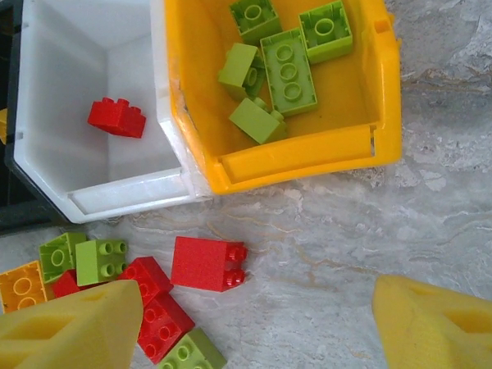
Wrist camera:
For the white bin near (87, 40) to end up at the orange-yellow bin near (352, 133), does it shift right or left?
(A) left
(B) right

B

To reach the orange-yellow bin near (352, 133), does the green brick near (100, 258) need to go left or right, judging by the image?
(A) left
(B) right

B

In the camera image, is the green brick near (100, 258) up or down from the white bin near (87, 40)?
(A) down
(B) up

A

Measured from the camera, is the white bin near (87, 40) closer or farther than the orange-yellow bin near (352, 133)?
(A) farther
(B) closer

A

